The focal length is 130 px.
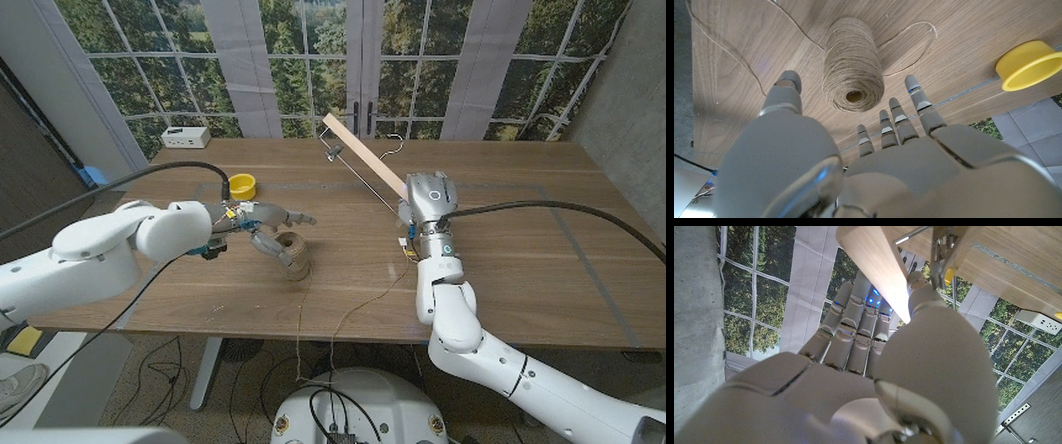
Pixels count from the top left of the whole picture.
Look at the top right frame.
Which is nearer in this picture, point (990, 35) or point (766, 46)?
point (766, 46)

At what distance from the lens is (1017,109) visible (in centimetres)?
46.8

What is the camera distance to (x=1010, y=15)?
0.202m

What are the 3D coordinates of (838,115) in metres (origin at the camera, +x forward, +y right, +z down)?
(0.386, -0.077, 0.009)

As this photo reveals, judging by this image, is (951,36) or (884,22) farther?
(951,36)

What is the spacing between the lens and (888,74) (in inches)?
10.74

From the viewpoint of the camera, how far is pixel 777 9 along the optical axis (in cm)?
16.5

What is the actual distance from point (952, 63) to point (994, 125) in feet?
1.318

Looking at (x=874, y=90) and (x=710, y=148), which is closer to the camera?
(x=874, y=90)

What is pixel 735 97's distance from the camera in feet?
0.934

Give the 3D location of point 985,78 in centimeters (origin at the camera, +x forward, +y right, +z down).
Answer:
(31.4, 28.0, -7.3)

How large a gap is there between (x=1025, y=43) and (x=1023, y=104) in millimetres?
318

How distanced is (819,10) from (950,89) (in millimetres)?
322

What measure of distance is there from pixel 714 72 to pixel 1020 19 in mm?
499

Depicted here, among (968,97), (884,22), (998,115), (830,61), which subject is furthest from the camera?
(998,115)

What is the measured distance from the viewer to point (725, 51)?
0.658 ft

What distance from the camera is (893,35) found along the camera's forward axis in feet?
0.676

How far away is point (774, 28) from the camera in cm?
18.3

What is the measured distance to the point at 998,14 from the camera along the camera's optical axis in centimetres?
19.8

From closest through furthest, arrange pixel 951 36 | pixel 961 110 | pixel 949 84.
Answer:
pixel 951 36
pixel 949 84
pixel 961 110

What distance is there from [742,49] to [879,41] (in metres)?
0.208

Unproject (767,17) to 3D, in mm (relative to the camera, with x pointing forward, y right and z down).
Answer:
(171, -124, -111)

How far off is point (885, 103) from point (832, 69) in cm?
23.8
